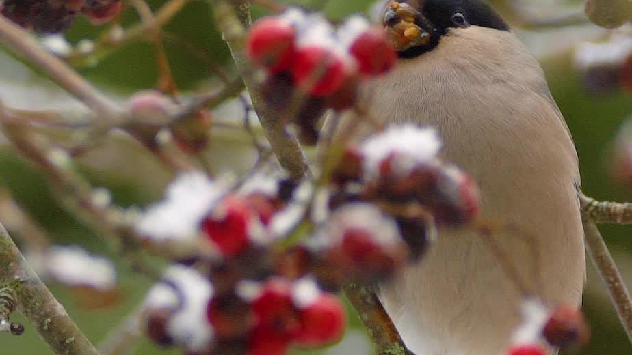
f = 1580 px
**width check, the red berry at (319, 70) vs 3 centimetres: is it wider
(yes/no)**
No.

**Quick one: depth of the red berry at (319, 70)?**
0.347 metres.

